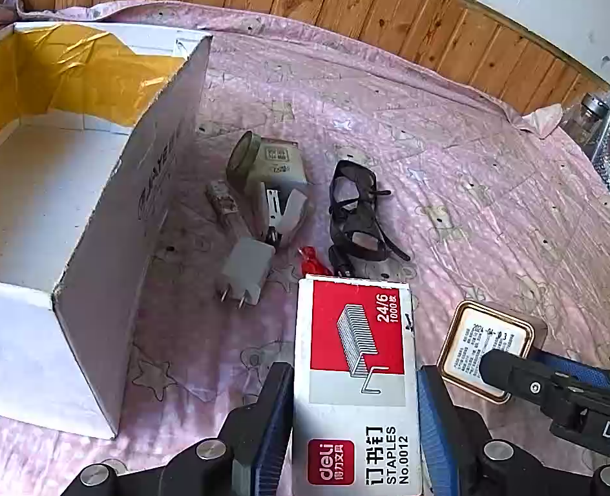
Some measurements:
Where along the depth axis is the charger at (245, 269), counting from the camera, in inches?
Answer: 10.7 in
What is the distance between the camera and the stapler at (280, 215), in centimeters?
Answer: 32.4 cm
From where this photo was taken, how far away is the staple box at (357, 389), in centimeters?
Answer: 10.8 cm
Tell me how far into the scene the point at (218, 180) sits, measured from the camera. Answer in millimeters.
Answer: 363 mm
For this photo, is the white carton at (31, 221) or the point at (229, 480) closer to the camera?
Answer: The point at (229, 480)
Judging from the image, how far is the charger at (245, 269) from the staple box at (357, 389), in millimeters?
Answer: 174 mm
